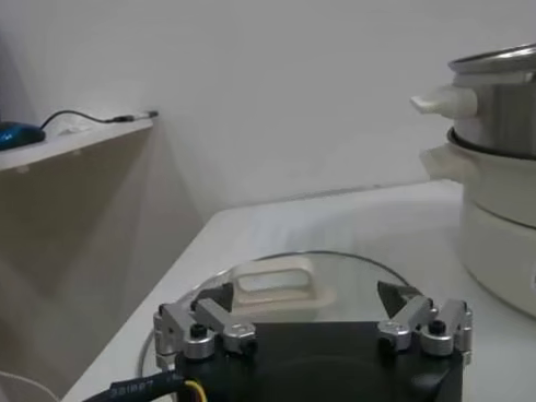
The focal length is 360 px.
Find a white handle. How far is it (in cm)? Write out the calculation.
Position in the image: (276, 280)
Edges: (272, 260), (275, 301)
Apparent span = √((275 − 272)² + (301 − 260)²) = 41 px
Real span ≈ 4.1 cm
Distance = focal length × real span / apparent span = 360 × 4.1 / 41 = 36.0 cm
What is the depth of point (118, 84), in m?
0.70
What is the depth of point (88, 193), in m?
0.79
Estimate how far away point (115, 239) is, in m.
0.82
